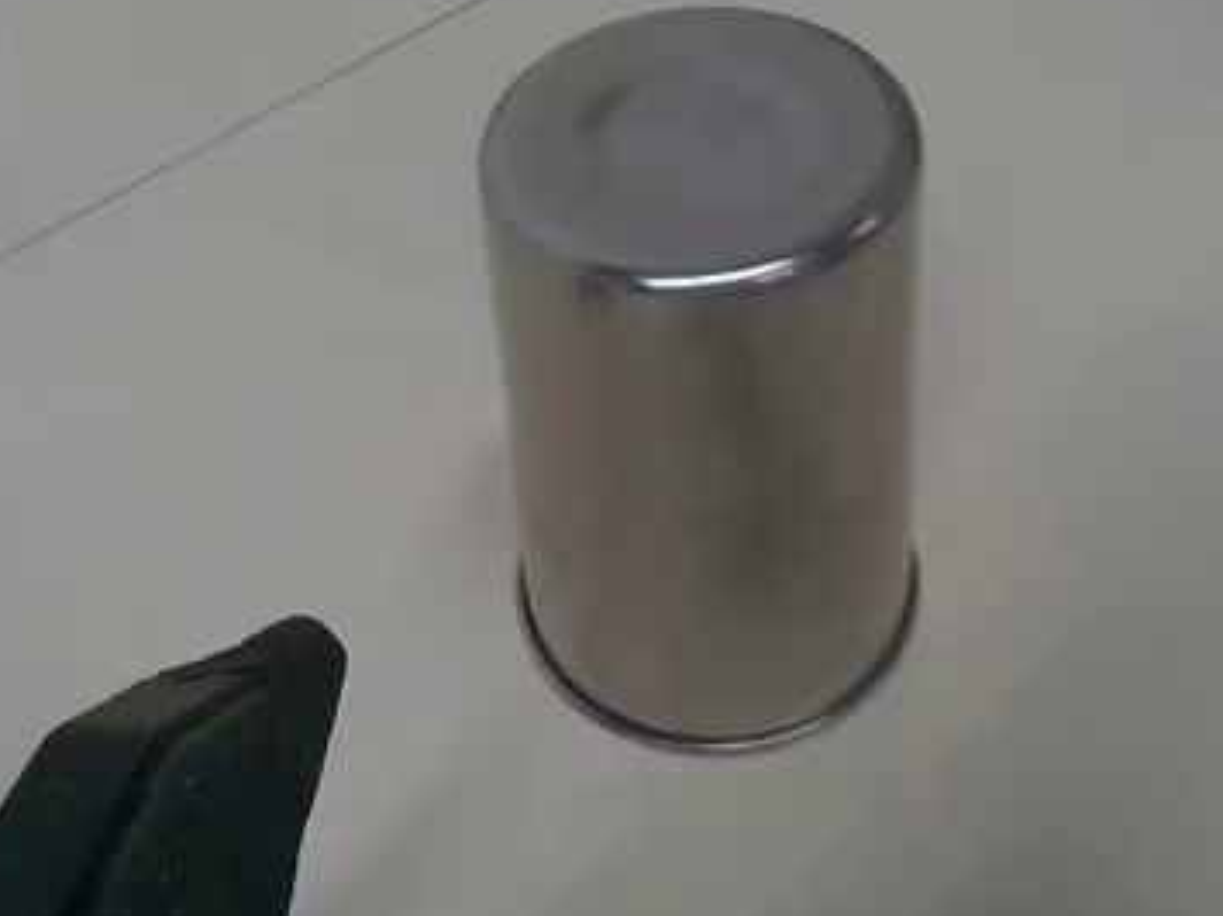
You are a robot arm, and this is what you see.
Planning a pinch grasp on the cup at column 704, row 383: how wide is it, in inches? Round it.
2 in.
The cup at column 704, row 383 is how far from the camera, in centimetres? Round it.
14 cm.
